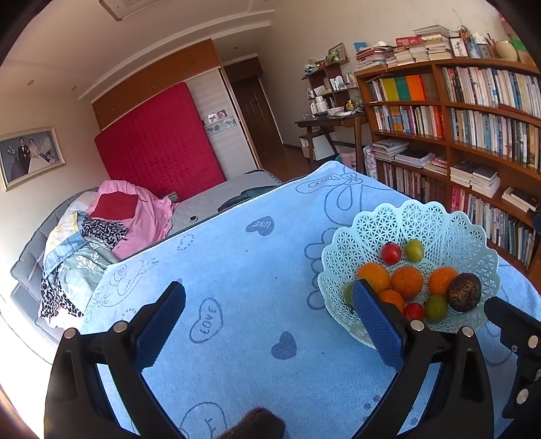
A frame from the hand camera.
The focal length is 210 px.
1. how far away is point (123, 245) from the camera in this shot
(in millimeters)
1055 mm
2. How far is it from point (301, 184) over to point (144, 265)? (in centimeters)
47.1 cm
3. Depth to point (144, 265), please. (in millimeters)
459 mm
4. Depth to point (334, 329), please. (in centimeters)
20.8 cm
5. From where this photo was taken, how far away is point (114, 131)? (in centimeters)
241.5 cm
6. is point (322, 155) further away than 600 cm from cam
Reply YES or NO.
NO
